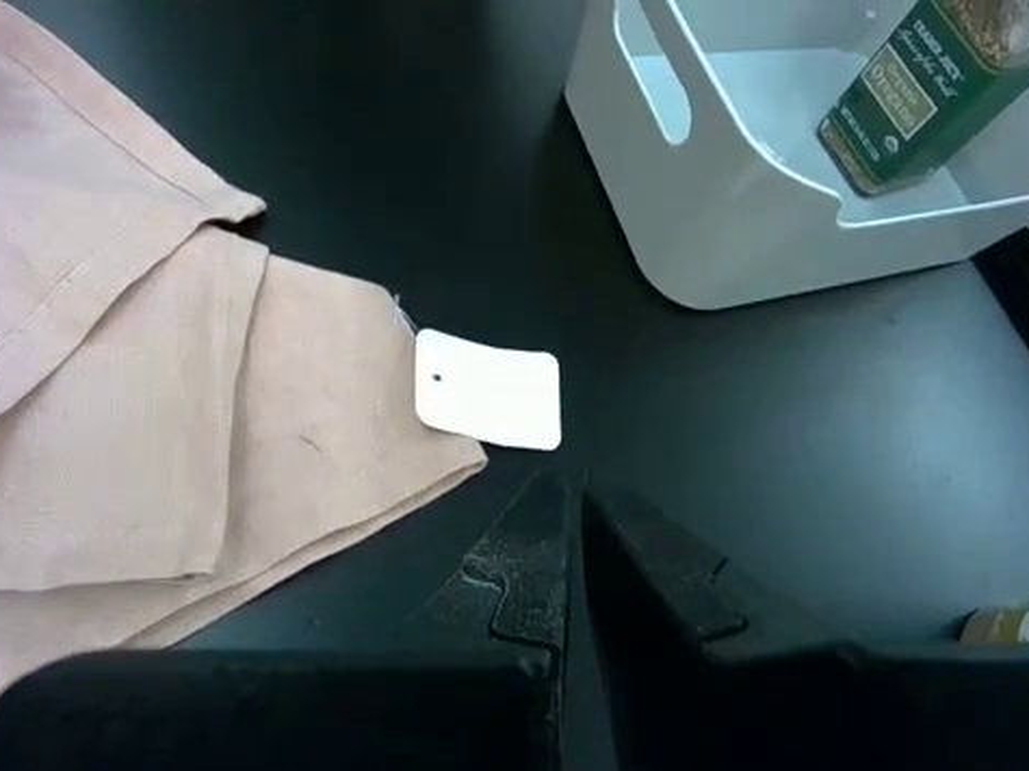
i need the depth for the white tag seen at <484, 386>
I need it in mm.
225mm
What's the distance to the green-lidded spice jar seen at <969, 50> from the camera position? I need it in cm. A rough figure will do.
24cm
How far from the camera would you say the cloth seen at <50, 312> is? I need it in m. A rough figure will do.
0.19m
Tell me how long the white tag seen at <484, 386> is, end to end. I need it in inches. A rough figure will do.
2in
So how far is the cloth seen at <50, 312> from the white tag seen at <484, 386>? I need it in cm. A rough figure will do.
12cm
